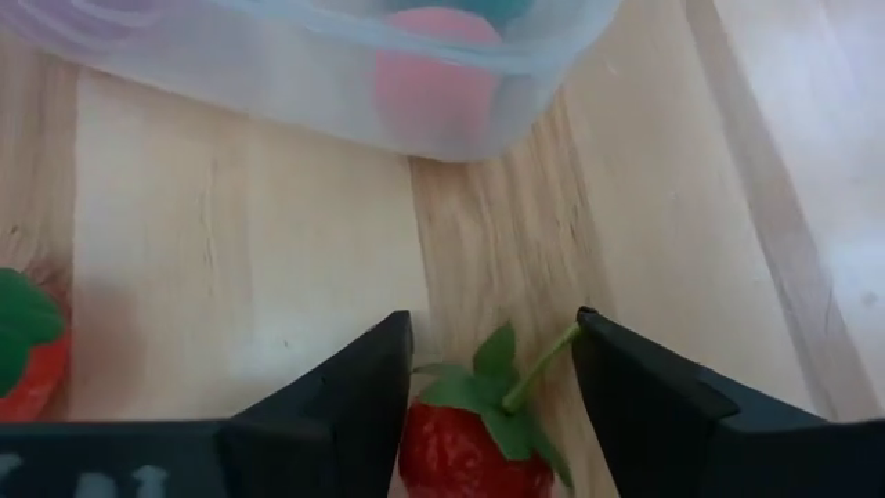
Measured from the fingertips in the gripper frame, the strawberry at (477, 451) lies 4 mm left, 14 mm down and 24 mm back.
